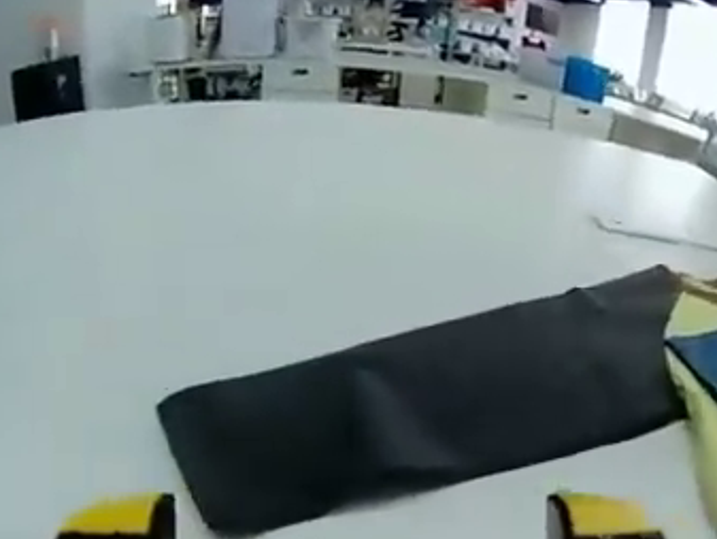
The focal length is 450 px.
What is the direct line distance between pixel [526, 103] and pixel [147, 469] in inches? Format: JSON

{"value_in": 98}

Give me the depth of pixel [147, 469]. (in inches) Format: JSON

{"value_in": 7}

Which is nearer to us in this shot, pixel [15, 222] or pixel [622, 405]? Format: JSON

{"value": "pixel [622, 405]"}

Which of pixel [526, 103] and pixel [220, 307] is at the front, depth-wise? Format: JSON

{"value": "pixel [220, 307]"}

